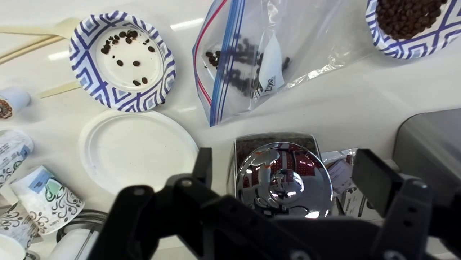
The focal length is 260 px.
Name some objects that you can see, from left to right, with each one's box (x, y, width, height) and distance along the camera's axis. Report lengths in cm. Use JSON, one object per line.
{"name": "coffee pod", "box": [0, 203, 38, 57], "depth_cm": 49.1}
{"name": "coffee pod", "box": [0, 87, 31, 32], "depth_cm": 41.7}
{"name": "coffee pod", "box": [0, 130, 34, 58], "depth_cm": 46.1}
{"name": "patterned paper cup", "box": [10, 166, 74, 69], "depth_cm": 49.8}
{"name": "blue patterned paper bowl", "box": [70, 11, 106, 101], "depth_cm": 41.5}
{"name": "white paper plate", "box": [79, 110, 119, 84], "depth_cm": 50.8}
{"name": "clear ziplock bag", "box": [192, 0, 181, 126], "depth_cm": 40.6}
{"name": "blue patterned paper bowl", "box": [366, 0, 95, 59], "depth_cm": 36.0}

